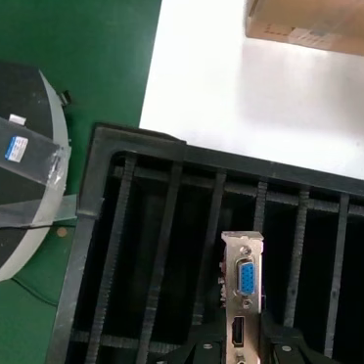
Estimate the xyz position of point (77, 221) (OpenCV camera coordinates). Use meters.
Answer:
(-0.081, 0.031, 0.310)

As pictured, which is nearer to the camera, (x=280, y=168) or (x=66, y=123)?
(x=280, y=168)

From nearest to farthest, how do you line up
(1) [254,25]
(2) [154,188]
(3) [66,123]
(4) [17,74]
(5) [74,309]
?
(5) [74,309] < (2) [154,188] < (1) [254,25] < (4) [17,74] < (3) [66,123]

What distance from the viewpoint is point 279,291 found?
0.360 m

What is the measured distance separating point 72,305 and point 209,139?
250 millimetres

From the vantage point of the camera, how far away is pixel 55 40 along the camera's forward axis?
3.939ft

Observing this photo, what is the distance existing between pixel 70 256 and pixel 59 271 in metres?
0.871

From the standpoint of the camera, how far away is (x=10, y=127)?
0.916 metres

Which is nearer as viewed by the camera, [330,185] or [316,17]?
[330,185]

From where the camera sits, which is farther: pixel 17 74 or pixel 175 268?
pixel 17 74

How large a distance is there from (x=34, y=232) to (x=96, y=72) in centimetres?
52.8

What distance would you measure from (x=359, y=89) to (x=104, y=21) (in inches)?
37.36

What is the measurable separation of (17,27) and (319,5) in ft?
3.484

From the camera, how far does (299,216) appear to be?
1.118 ft

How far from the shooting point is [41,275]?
1113mm

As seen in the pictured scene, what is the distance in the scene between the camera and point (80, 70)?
1.192m

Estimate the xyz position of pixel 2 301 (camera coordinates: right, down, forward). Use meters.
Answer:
(-0.486, 0.324, 1.097)

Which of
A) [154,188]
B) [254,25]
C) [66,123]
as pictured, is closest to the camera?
[154,188]

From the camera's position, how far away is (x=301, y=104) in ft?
1.577

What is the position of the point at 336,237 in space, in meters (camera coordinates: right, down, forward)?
(0.143, 0.051, 0.340)

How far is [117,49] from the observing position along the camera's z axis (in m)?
1.208

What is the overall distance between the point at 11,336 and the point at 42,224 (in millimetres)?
381

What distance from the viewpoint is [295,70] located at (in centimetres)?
48.7
